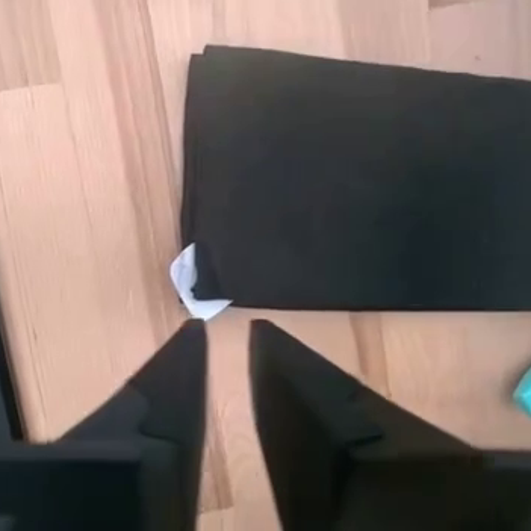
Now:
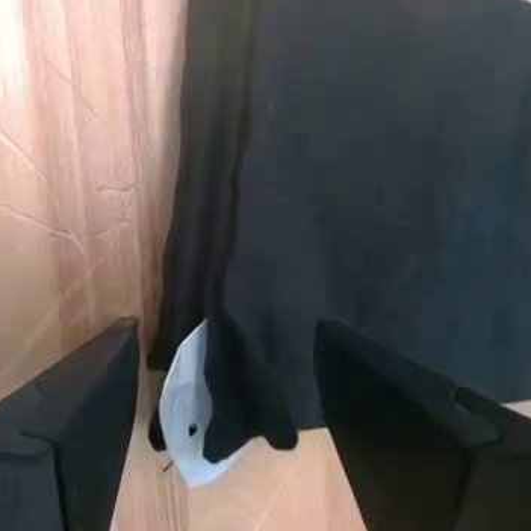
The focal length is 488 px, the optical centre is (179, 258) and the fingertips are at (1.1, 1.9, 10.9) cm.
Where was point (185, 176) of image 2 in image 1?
[186, 173]
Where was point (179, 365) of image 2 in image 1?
[183, 256]
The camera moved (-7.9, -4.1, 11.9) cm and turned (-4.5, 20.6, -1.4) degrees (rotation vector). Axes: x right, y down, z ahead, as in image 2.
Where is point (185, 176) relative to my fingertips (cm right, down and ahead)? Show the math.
Match in image 1: (186, 173)
Lens distortion: small
Without the rotation = (186, 173) rotated by (4.5, -20.6, 1.4) degrees = (5, 124)
Parallax in x = 5 - 185 = -180 px
Pixels from centre = 5 - 179 = -174 px
Depth = (focal length * move right - pixels from centre * move ahead) / parallax = (488 * (-7.9) - (-174) * 11.9) / (-180) = (-3855.2 - (-2070.6)) / (-180) = -1784.6 / (-180) = 9.9 cm
Right of the camera = (x - centre x) * depth / focal length = (185 - 179) * 9.9 / 488 = 0.1 cm
Down from the camera = (y - centre y) * depth / focal length = (176 - 258) * 9.9 / 488 = -1.7 cm
From the fingertips = (right, down, depth) - fingertips = (0.1, -1.7, 9.9) - (1.1, 1.9, 10.9) = (-1.0, -3.6, -1.0) cm
Would the fingertips close on that exact spot? no
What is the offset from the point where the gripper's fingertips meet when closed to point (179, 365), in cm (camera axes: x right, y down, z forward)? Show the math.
Match in image 1: (183, 256)
Lens distortion: small
Without the rotation = (183, 256) rotated by (4.5, -20.6, 1.4) degrees = (0, 214)
Parallax in x = 0 - 179 = -179 px
Pixels from centre = 0 - 179 = -179 px
Depth = (focal length * move right - pixels from centre * move ahead) / parallax = (488 * (-7.9) - (-179) * 11.9) / (-179) = (-3855.2 - (-2130.1)) / (-179) = -1725.1 / (-179) = 9.6 cm
Right of the camera = (x - centre x) * depth / focal length = (179 - 179) * 9.6 / 488 = 0.0 cm
Down from the camera = (y - centre y) * depth / focal length = (365 - 258) * 9.6 / 488 = 2.1 cm
From the fingertips = (right, down, depth) - fingertips = (0.0, 2.1, 9.6) - (1.1, 1.9, 10.9) = (-1.1, 0.2, -1.3) cm
Would the fingertips close on that exact spot? yes
